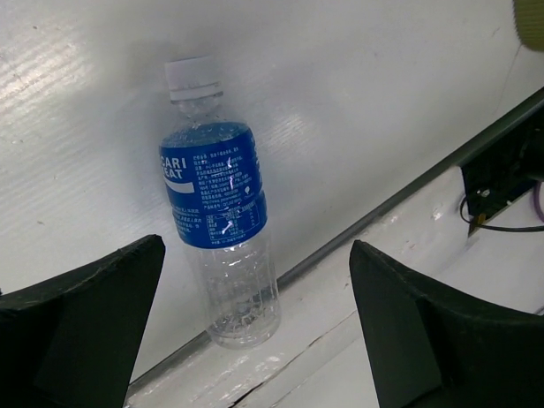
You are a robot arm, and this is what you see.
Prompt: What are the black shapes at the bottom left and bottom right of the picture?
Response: The gripper's fingers

Prompt: How long would a straight line from the labelled bottle located at [215, 203] to the point at [106, 311] be, in mm? Reply in plain English.
Response: About 115 millimeters.

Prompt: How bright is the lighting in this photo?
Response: The lighting is rather dim, with soft reflections on the pale surface.

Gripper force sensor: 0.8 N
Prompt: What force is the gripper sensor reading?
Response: The gripper force sensor reads 0.8 N.

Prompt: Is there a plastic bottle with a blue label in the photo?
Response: Yes, there is.

Prompt: Where along the depth axis is the labelled bottle located at [215, 203], counting from the camera, in mm? Reply in plain English.
Response: It's roughly 209 millimeters from the lens.

